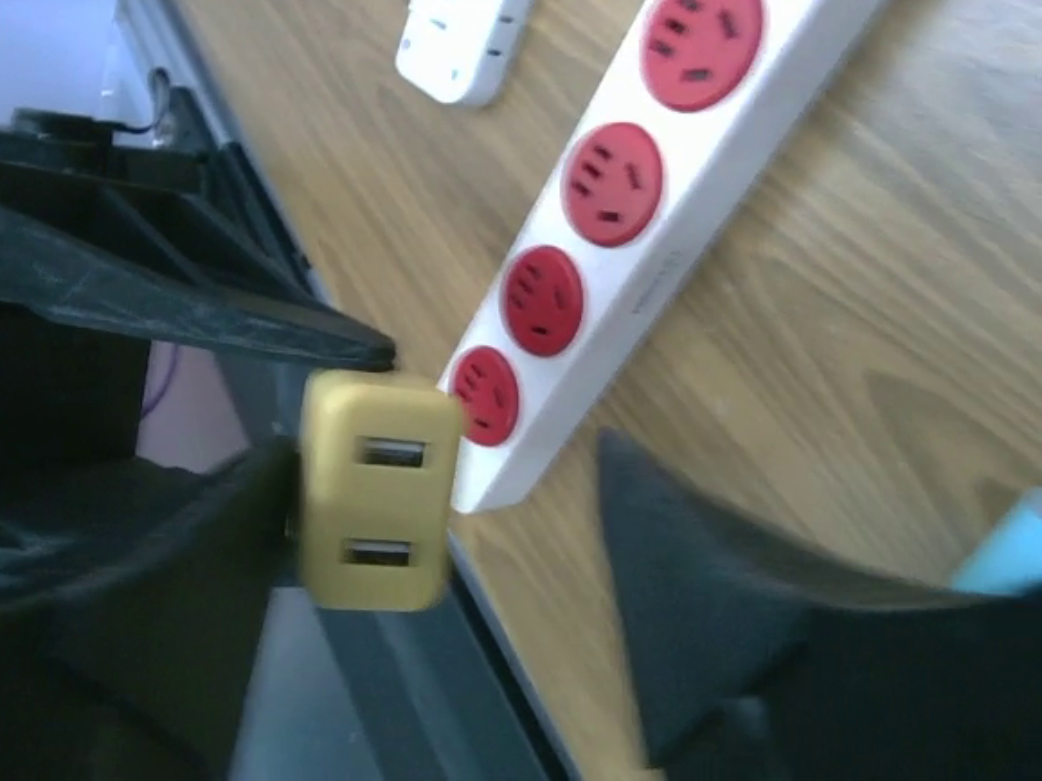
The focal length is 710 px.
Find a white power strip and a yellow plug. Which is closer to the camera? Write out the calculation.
White power strip: pixel (756, 8), depth ≈ 17.3 cm
Yellow plug: pixel (380, 430), depth ≈ 12.3 cm
Compare the depths: 12.3 < 17.3
Closer: yellow plug
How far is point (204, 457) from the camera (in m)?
0.55
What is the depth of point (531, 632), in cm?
28.8
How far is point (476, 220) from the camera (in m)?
0.30
